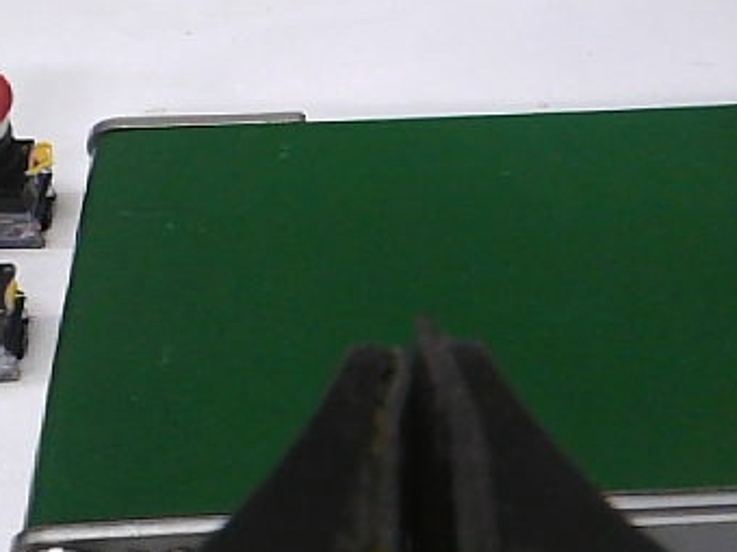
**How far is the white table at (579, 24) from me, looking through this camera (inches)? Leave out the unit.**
20.5

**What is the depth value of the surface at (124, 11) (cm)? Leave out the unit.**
53.0

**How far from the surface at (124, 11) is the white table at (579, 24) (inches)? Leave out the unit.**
9.0

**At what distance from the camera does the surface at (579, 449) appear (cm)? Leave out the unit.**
31.5

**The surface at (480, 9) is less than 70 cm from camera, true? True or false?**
True.

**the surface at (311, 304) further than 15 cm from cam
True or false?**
True.

